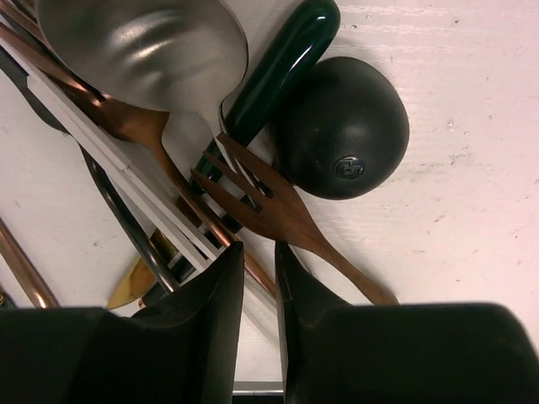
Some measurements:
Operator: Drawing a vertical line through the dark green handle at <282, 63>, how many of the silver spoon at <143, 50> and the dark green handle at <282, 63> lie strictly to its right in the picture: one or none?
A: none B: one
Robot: A
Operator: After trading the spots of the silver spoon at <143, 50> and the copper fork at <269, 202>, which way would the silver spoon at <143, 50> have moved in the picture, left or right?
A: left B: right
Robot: B
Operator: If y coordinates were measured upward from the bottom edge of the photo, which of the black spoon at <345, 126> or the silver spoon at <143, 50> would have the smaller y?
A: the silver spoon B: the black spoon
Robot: B
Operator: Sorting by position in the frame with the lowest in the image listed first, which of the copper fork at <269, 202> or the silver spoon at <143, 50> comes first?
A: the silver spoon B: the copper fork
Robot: B
